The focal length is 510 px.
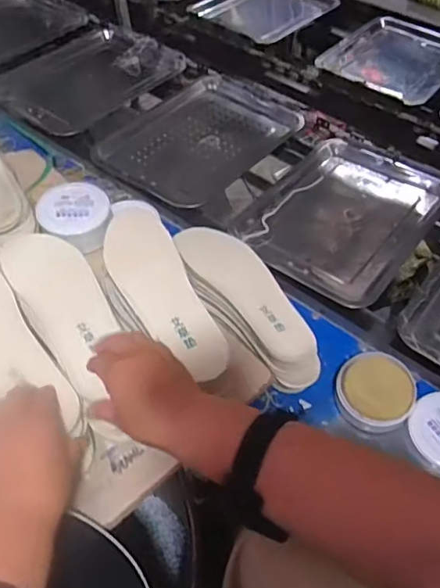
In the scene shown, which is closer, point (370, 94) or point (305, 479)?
point (305, 479)

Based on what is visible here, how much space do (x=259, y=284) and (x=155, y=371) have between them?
0.26m

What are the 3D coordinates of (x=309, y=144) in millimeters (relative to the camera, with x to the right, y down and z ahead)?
(180, -301, 1023)

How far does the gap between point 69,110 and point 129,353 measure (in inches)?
38.85

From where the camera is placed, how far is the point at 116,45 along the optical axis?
118.9 cm

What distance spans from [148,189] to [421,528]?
2.284 feet

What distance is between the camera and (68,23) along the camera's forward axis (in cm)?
126.0

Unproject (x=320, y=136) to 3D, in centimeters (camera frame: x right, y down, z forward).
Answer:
(20.3, -31.6, 101.7)

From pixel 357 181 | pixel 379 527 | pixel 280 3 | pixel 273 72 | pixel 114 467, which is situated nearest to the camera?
pixel 379 527

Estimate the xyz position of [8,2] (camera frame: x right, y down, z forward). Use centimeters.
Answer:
(-53.4, -74.0, 134.6)

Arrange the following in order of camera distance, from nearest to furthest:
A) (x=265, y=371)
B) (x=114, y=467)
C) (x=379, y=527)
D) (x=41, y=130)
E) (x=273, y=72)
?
1. (x=379, y=527)
2. (x=114, y=467)
3. (x=265, y=371)
4. (x=41, y=130)
5. (x=273, y=72)

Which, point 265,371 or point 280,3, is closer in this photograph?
point 265,371

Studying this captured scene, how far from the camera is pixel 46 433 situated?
17.10 inches

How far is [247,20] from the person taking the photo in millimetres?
2516

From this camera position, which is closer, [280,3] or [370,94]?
[370,94]

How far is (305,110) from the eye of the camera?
1.01 metres

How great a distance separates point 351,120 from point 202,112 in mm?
436

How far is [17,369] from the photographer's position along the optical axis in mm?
539

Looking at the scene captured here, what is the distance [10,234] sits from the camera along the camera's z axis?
0.69m

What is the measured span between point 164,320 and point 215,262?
14.3 centimetres

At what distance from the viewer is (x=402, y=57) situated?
1.25 m

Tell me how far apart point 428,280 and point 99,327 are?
0.49 meters

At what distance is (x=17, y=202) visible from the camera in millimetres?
700
